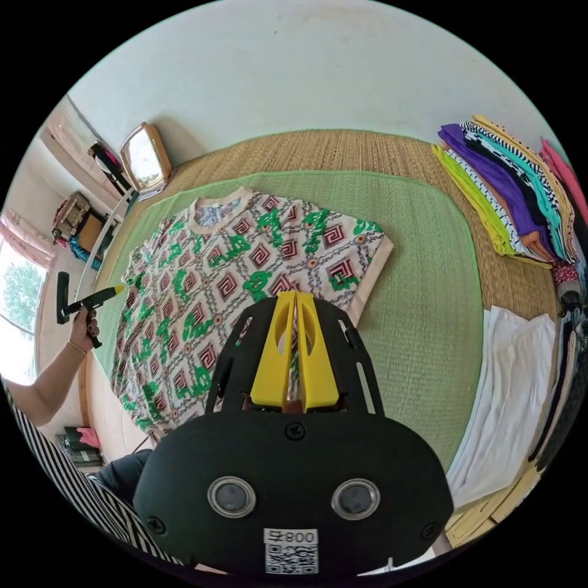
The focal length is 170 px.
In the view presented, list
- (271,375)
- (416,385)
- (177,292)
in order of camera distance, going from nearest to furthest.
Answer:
(271,375)
(416,385)
(177,292)

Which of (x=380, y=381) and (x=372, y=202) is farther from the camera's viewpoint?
(x=372, y=202)

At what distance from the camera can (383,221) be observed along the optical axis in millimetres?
253

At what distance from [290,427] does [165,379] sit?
34.4cm

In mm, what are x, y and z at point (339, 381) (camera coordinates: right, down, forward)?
(18, 35, 65)

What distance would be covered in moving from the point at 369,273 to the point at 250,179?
372 mm

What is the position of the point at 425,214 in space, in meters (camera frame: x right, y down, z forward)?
(0.239, -0.153, 0.238)

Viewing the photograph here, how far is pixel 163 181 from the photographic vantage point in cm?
52.1

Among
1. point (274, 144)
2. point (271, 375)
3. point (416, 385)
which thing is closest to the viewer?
point (271, 375)

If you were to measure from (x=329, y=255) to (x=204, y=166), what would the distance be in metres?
0.616

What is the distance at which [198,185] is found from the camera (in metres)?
0.431

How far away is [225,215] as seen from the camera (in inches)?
13.19

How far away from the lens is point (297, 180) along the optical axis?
324 mm

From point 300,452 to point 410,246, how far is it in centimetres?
29.2

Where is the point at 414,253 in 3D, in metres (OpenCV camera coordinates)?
(0.186, -0.069, 0.225)

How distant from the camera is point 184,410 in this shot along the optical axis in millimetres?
222

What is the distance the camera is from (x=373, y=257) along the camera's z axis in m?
0.227

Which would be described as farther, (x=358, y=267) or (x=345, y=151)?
(x=345, y=151)

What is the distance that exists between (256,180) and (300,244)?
0.238m

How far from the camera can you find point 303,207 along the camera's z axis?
0.293 meters

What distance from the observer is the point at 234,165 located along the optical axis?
1.369 feet

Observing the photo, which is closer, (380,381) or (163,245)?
(380,381)

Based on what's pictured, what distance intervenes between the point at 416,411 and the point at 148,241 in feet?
2.516
